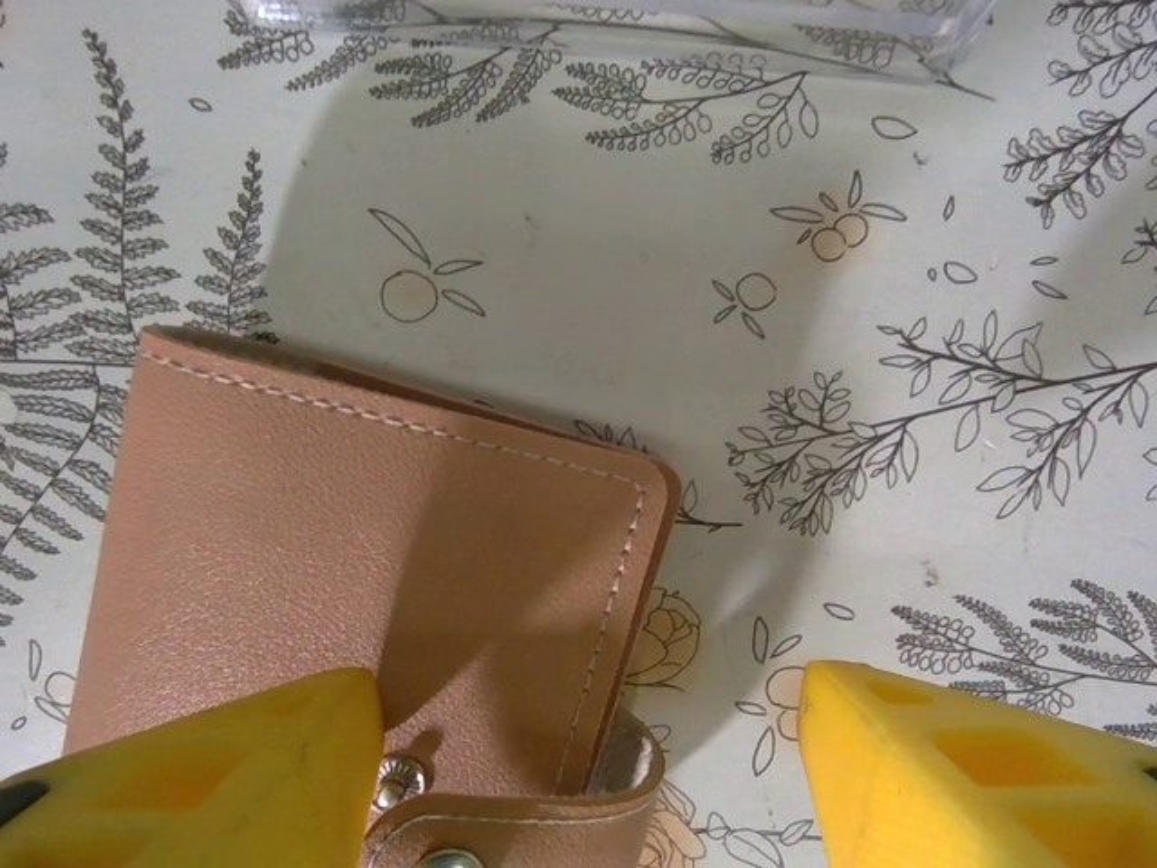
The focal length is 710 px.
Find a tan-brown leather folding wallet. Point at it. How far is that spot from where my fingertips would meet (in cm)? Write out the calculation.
Where the fingertips would meet: pixel (592, 702), depth ≈ 9.3 cm
Tan-brown leather folding wallet: pixel (315, 514), depth ≈ 9.4 cm
Forward = object depth - fingertip depth = 9.4 - 9.3 = 0.1 cm
Right of the fingertips ≈ -3.7 cm
Down from the fingertips ≈ -2.5 cm
Distance = √(forward² + right² + down²) = √(0.1² + (-3.7)² + (-2.5)²) = 4.5 cm
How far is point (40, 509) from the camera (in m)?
0.112
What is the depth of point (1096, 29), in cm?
10.1
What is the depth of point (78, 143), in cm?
10.4
